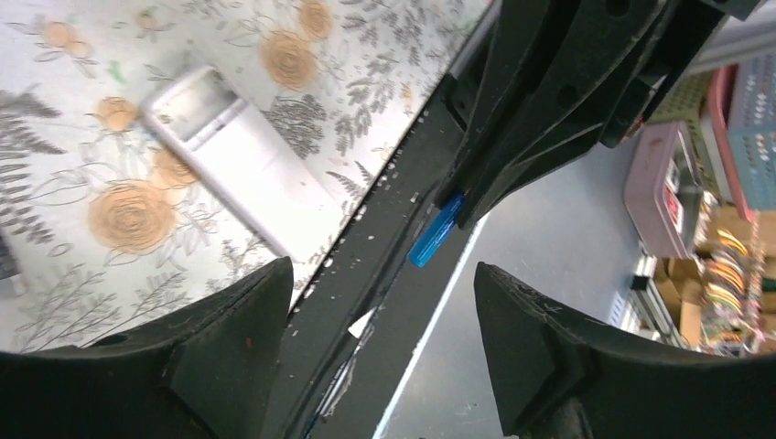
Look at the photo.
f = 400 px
> How should I move, left or right, to get my gripper in line with the blue battery?
Right
